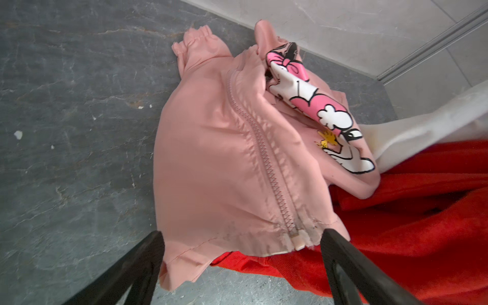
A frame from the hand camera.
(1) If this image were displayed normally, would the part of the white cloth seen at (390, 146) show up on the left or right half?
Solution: Right
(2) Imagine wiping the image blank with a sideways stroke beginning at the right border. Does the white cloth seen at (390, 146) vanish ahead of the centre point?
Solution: Yes
